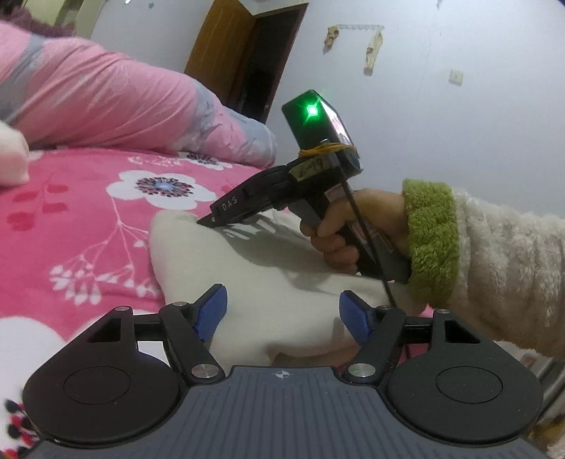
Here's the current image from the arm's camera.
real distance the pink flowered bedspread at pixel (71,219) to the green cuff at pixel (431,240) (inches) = 16.6
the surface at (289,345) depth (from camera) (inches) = 5.1
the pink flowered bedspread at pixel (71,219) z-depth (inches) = 10.6
